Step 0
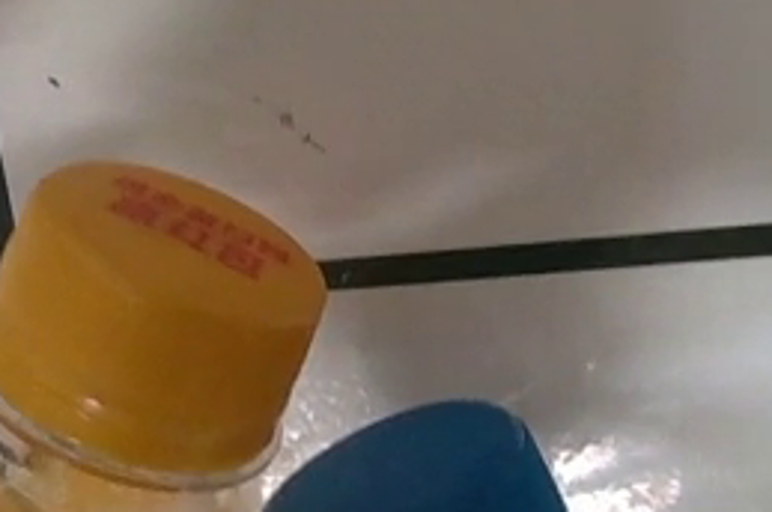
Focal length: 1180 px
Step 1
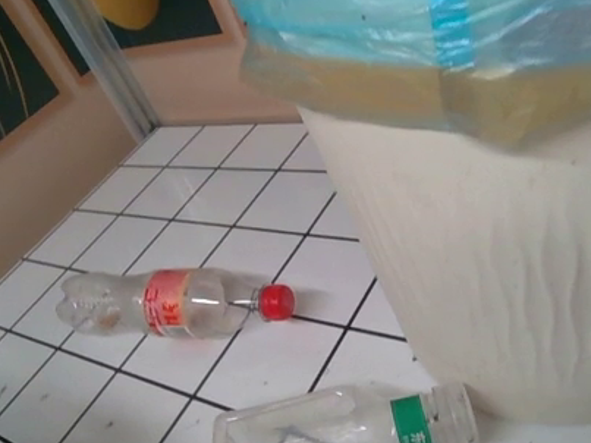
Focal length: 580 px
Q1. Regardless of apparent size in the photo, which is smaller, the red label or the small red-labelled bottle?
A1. The red label.

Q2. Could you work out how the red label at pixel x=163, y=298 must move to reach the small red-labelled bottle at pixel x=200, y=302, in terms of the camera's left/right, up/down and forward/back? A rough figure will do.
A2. Right: 3 cm, then down: 0 cm, then forward: 0 cm.

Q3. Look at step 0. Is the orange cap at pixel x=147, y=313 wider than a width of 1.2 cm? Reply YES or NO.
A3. YES.

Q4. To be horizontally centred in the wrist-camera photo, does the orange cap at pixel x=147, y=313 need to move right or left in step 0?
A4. Right.

